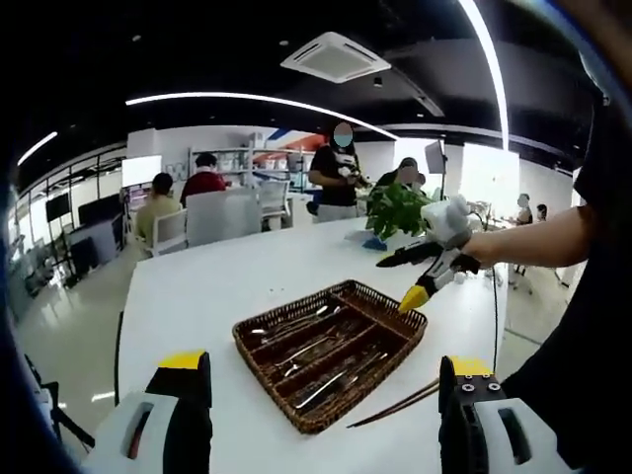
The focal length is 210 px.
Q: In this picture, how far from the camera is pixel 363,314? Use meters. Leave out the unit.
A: 0.440
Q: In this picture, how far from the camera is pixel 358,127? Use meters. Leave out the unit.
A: 5.051
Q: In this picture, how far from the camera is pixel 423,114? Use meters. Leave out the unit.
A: 3.497
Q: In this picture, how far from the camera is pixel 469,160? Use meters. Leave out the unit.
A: 3.687
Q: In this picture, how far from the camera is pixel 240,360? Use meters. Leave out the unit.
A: 0.336
